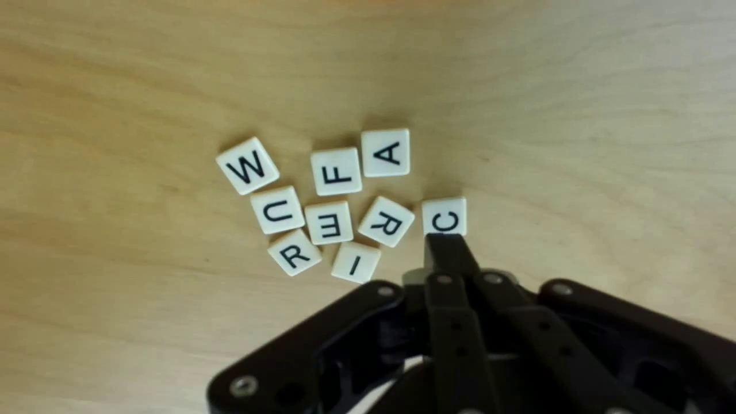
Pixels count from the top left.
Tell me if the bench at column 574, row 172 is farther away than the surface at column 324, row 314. yes
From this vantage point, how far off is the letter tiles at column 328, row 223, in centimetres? 17.9 centimetres
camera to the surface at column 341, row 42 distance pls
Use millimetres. 149 millimetres
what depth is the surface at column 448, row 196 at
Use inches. 7.1 inches
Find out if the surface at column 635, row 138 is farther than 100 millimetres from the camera yes
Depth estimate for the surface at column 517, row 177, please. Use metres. 0.178 metres
